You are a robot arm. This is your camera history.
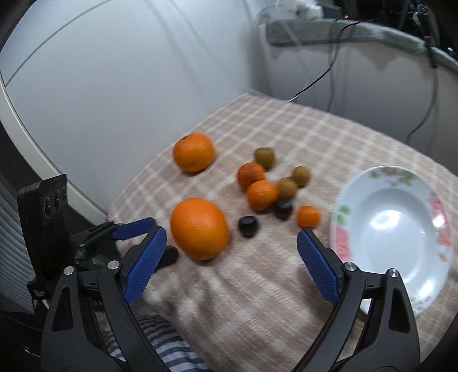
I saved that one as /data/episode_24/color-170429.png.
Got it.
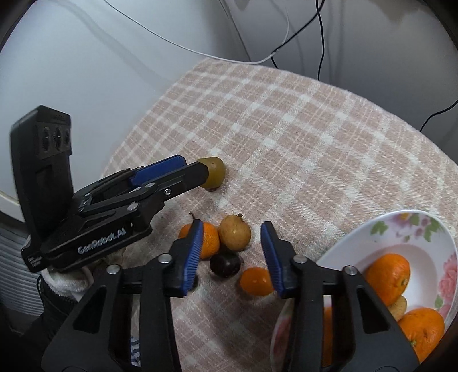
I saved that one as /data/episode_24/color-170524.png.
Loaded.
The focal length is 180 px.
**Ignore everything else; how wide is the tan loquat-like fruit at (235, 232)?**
About 2.6 cm.

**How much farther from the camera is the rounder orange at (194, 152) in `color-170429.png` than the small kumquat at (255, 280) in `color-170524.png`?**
15.6 cm.

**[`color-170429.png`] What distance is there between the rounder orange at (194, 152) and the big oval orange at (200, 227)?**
About 14.2 cm.

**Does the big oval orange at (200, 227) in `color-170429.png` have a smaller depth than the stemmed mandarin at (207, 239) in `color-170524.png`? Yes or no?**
No.

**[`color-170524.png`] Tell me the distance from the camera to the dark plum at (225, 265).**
About 12.9 cm.

